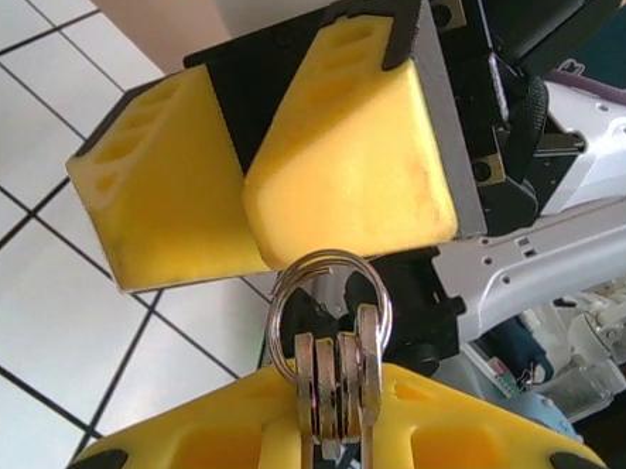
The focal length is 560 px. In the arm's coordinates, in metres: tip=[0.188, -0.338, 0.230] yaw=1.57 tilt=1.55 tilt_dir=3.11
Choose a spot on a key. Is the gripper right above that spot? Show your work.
Key: at (329, 363)
Where the gripper would land: below the picture
Offset right in the picture ≈ -0.017 m
Offset up in the picture ≈ -0.014 m, after correcting for the viewing angle (in raw pixels, the point is above the landing spot)
Picture right, in the arm's axes = (cos(yaw), sin(yaw)) = (cos(1.57), sin(1.57)) = (0.001, 1.000)
Picture up, in the arm's axes = (-sin(yaw), cos(yaw)) = (-1.000, 0.001)
Move = offset right × picture right + offset up × picture up = -0.017 × (0.001, 1.000) + (-0.014) × (-1.000, 0.001) = (0.014, -0.017) m
Target = tip + move = (0.188, -0.338) + (0.014, -0.017) = (0.202, -0.355) m
Distance to move = √(0.014² + (-0.017)²) = 0.022 m
Lined up (within 0.02 m)? 0.022 ≥ 0.02, so no
